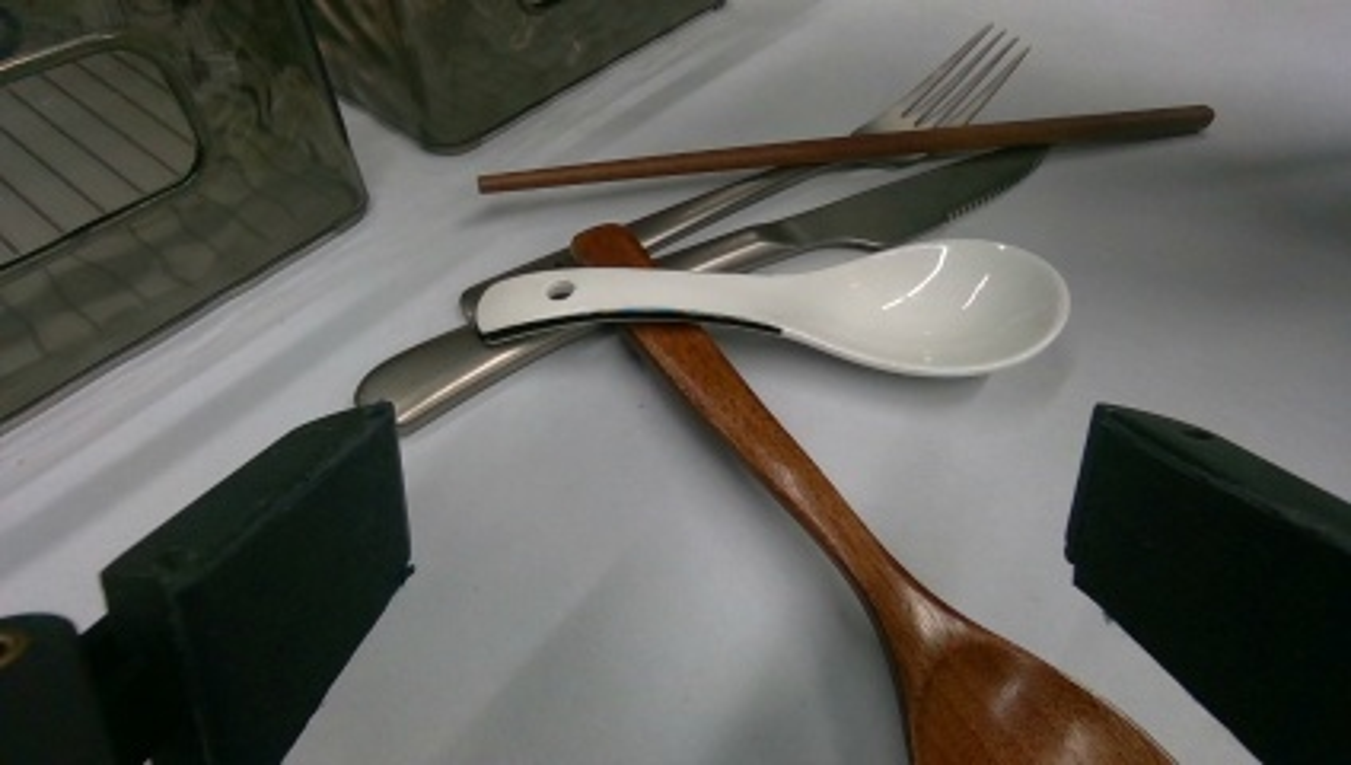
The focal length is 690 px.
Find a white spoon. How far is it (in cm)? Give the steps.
Pixel: (941, 310)
Edge pixels: (479, 307), (1069, 307)
Apparent size = 1069 - 479 = 590 px
Real size ≈ 13.3 cm
Depth = focal length × real size / apparent size = 690 × 13.3 / 590 = 15.6 cm
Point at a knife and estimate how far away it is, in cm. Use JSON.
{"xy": [447, 368], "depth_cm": 15.4}
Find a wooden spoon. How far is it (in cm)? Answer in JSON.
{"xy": [995, 709], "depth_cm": 10.8}
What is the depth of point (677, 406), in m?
0.16
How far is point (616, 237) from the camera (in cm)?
16.7
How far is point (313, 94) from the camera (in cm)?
15.8
